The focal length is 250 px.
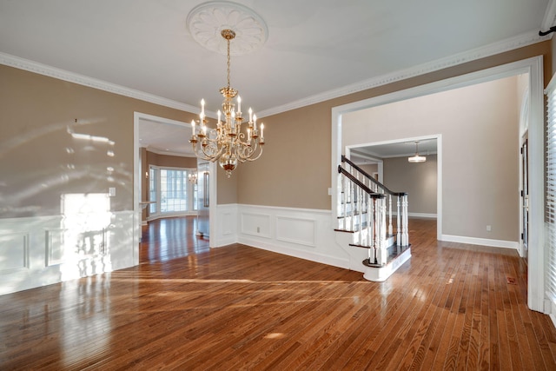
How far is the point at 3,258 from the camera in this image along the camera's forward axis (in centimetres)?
303

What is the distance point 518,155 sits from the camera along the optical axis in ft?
16.9

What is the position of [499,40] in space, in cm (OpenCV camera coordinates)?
(242, -159, 272)

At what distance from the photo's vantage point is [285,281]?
3.43 metres

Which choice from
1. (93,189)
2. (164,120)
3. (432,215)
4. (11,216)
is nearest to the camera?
(11,216)

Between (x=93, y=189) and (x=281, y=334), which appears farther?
(x=93, y=189)

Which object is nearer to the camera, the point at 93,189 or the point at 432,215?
the point at 93,189

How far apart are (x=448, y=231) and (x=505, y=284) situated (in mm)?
2940

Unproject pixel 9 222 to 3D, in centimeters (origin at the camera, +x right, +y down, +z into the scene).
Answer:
(-332, 46, 307)

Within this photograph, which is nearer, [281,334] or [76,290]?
[281,334]

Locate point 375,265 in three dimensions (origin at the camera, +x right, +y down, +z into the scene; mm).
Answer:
(1353, 1106, 3439)

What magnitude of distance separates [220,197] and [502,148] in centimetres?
619

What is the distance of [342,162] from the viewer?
501cm

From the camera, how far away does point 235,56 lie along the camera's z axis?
2.99m

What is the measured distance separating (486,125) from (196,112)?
6314mm

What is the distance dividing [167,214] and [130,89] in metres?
7.84

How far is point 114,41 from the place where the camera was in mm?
2713

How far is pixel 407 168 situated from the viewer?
11086 millimetres

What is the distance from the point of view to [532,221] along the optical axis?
2592 mm

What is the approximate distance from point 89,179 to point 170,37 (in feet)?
8.03

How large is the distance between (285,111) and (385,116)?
3706mm

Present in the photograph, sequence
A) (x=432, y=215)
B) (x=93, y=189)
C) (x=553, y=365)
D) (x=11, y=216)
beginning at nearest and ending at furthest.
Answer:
(x=553, y=365)
(x=11, y=216)
(x=93, y=189)
(x=432, y=215)

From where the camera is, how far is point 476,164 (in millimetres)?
5664
